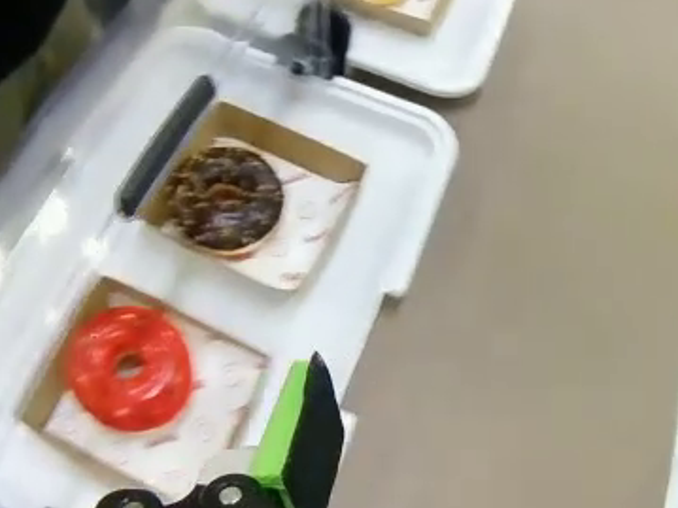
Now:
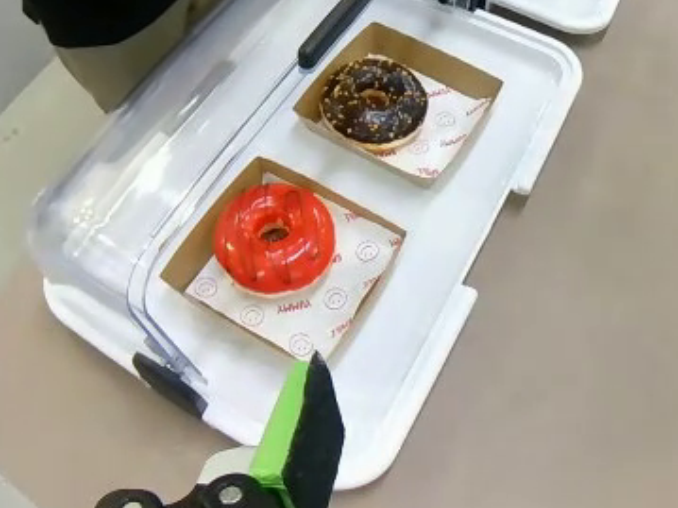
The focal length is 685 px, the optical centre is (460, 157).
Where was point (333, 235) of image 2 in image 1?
[191, 363]
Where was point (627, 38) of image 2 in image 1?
[506, 92]
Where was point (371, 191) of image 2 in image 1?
[229, 306]
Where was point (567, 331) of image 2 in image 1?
[456, 444]
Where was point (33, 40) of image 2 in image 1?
out of view
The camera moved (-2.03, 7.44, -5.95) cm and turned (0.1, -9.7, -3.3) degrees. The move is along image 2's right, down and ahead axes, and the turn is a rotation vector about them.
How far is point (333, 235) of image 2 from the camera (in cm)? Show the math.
Same point in image 1: (191, 363)
Lens distortion: too large to triangulate
Depth ~ 51.3 cm
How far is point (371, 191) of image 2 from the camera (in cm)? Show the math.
Same point in image 1: (229, 306)
Lens distortion: too large to triangulate
Depth ~ 55.7 cm
